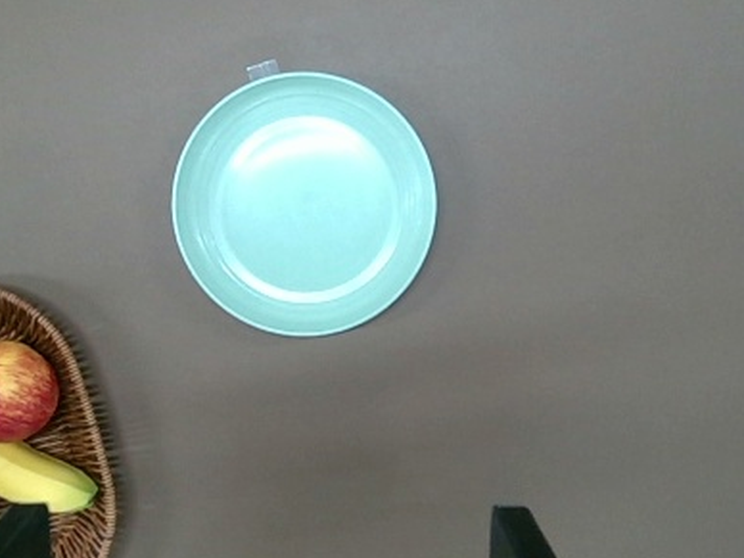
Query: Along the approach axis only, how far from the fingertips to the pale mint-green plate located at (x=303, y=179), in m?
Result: Around 0.417 meters forward.
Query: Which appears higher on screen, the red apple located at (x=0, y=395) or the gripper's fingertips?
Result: In the picture, the red apple located at (x=0, y=395) appears higher than the gripper's fingertips.
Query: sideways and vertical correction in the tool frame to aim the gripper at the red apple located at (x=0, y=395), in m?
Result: Go 0.219 meters to the left and 0.081 meters down.
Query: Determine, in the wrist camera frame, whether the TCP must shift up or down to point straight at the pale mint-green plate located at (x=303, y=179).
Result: It's up.
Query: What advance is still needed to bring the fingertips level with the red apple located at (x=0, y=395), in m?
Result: Still 0.360 meters.
